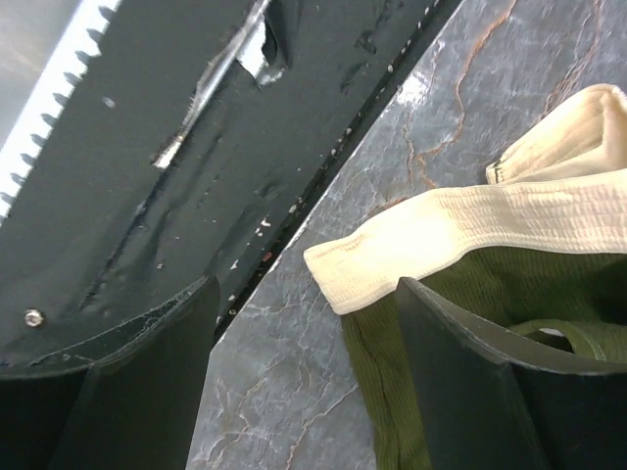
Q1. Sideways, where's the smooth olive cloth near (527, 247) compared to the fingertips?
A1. My estimate is 0.09 m to the right.

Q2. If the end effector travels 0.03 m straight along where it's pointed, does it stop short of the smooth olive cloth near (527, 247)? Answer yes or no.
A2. no

